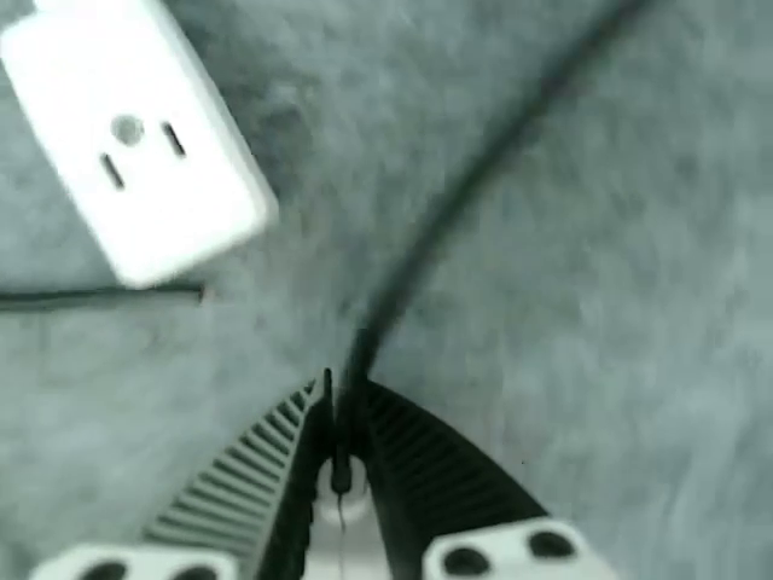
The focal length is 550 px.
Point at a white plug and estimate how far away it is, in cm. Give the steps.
Pixel: (135, 127)
Endpoints: (55, 167), (211, 81)
Size in the image = sqrt((211 - 55)^2 + (167 - 81)^2) = 178 px
Actual size: about 2.9 cm
Depth = focal length * actual size / size in the image = 550 * 2.9 / 178 = 9.0 cm
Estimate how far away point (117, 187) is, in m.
0.092
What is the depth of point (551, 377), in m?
0.128
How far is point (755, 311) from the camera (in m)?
0.125
